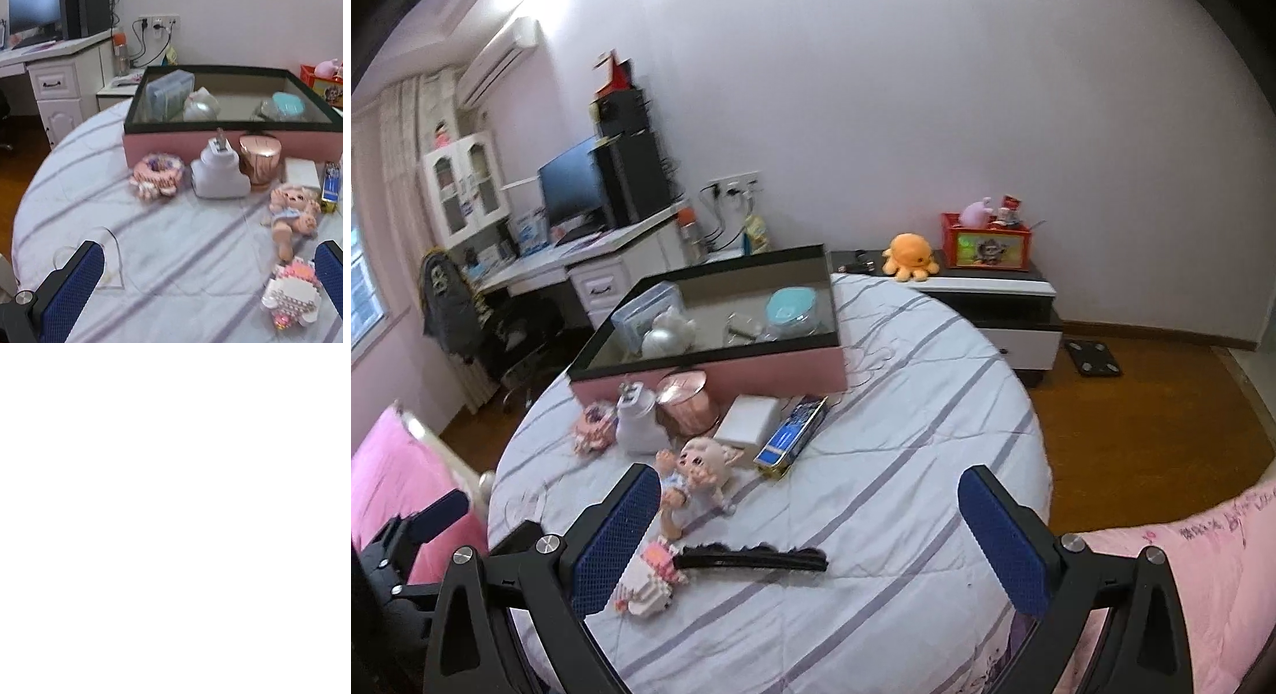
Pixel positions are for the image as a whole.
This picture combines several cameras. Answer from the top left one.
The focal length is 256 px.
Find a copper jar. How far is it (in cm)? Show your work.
Location: (260, 158)
Edges: (257, 135), (270, 182)
Size in the image = √((270 − 257)² + (182 − 135)²) = 49 px
Actual size ≈ 5.3 cm
Distance = focal length × actual size / size in the image = 256 × 5.3 / 49 = 27.7 cm
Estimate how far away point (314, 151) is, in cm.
31.0
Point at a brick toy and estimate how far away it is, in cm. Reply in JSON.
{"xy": [292, 296], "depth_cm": 15.3}
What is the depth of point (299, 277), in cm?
17.3
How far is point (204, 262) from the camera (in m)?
0.20
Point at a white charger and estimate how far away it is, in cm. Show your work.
Location: (219, 170)
Edges: (192, 181), (239, 159)
Size in the image = √((239 − 192)² + (181 − 159)²) = 52 px
Actual size ≈ 5.1 cm
Distance = focal length × actual size / size in the image = 256 × 5.1 / 52 = 25.1 cm
